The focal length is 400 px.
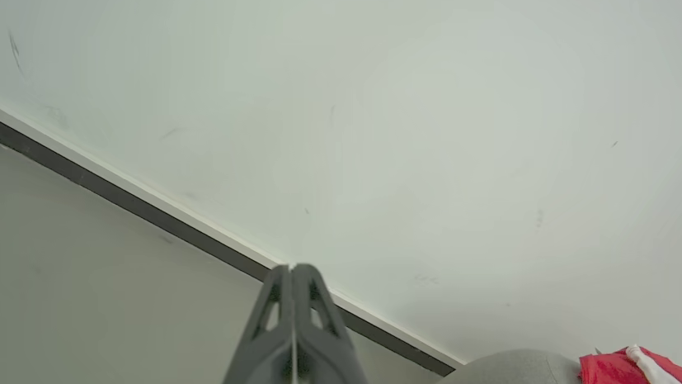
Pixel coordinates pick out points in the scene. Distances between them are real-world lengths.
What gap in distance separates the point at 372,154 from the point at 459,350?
1.844 ft

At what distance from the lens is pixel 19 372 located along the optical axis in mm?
419

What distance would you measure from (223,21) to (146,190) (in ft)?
1.077

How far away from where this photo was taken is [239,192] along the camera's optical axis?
2.417 feet

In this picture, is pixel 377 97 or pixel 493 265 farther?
pixel 493 265

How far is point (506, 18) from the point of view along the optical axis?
632mm

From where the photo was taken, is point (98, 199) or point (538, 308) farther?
point (538, 308)

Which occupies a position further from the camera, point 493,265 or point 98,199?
point 493,265

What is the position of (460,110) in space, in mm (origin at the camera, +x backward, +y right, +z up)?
(-690, 186, 126)

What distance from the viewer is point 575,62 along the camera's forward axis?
0.666m

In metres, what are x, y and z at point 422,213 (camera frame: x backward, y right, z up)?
(-0.779, 0.150, -0.042)

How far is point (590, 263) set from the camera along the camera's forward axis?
85.2cm

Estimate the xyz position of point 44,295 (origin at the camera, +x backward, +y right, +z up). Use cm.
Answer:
(-51.1, -42.6, -14.5)

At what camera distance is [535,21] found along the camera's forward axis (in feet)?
2.089

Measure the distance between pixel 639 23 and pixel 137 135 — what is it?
0.782m

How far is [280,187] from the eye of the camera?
73.6 cm

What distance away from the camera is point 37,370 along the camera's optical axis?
0.435 m

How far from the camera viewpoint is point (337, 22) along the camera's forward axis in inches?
24.26

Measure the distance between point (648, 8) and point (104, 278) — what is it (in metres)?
0.898

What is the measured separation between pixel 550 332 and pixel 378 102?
0.681 metres

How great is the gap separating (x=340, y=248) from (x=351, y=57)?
0.357m
